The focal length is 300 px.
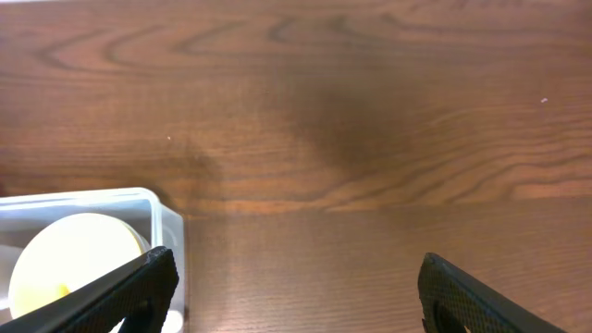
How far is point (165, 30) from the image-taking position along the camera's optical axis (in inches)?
17.09

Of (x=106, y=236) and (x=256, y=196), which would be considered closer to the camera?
(x=106, y=236)

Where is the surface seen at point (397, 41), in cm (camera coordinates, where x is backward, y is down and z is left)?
(-42.6, -17.7, -14.8)

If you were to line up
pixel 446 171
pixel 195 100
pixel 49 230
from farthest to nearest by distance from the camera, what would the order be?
pixel 195 100, pixel 446 171, pixel 49 230

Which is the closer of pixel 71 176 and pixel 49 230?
pixel 49 230

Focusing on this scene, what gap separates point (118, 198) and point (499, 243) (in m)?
0.404

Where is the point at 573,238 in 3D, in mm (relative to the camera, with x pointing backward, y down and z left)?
(-344, 84, -324)

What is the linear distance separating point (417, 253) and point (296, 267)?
0.139 meters

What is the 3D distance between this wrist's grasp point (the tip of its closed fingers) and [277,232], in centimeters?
25.9

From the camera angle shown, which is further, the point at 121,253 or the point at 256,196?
the point at 256,196

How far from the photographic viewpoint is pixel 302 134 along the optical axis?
1.264 feet

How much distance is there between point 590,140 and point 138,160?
1.883 ft

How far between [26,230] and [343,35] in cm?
47.3

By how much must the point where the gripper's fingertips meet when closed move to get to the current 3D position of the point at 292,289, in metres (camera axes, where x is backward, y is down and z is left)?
(-0.237, 0.102, 0.000)

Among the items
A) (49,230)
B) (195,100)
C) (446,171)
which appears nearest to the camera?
(49,230)

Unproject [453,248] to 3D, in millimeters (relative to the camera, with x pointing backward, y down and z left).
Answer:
(-342, 95, -184)

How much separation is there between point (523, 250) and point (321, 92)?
30.4cm

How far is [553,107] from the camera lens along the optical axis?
1.289 feet

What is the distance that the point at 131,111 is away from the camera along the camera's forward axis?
39.7cm

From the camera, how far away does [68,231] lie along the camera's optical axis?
11.37 inches

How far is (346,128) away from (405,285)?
198mm

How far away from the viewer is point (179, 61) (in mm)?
419

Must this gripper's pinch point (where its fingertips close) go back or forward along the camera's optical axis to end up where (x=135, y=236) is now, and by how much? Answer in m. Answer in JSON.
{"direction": "forward", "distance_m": 0.194}

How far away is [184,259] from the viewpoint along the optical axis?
1.121ft

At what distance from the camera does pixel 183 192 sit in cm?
36.5

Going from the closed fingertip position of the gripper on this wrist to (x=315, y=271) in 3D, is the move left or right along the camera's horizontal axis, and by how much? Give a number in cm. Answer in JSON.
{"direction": "right", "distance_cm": 2.6}

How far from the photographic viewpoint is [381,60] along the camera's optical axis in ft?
1.366
